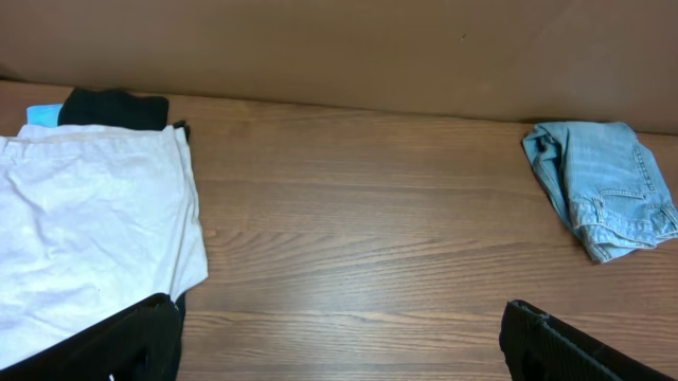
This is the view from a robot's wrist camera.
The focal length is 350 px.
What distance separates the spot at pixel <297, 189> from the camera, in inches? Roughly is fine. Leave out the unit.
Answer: 23
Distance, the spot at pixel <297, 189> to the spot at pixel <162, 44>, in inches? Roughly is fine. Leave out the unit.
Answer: 12
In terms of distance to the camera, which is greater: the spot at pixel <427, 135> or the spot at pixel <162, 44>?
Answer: spot at pixel <427, 135>
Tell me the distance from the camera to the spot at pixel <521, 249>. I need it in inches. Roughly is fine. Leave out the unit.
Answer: 24
